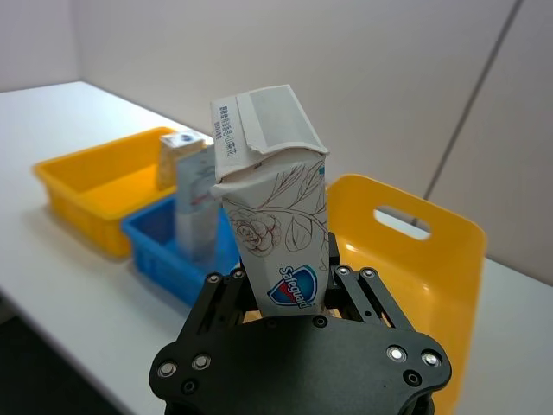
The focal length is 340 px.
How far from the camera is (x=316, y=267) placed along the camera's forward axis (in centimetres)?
13.5

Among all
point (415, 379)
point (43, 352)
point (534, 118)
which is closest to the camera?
point (415, 379)

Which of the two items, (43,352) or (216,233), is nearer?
(216,233)

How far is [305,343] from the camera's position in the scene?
0.110 meters

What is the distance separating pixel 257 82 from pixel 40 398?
0.997 meters

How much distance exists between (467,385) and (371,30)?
49.7cm

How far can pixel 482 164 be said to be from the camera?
0.523 meters

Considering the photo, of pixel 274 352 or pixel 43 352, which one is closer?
pixel 274 352

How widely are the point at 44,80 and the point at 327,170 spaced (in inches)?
31.96

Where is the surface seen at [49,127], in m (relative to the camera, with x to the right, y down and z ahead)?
(-0.482, -0.166, 0.709)

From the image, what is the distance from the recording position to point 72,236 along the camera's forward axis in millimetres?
467

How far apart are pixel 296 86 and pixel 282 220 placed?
1.840 feet

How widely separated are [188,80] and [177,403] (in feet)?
2.509

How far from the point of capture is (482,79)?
1.548ft

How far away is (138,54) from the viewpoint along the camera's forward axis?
2.640 ft

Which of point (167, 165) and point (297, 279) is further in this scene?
point (167, 165)

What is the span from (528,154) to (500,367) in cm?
29.5

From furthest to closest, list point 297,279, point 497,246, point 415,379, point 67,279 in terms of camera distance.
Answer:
point 497,246 > point 67,279 > point 297,279 > point 415,379

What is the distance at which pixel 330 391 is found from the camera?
0.303 ft

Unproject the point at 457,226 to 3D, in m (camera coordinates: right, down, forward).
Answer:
(0.230, 0.027, 0.432)

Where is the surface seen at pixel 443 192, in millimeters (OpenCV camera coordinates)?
(282, -23, 575)

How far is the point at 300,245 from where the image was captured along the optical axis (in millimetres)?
125

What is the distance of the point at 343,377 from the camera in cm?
9.6
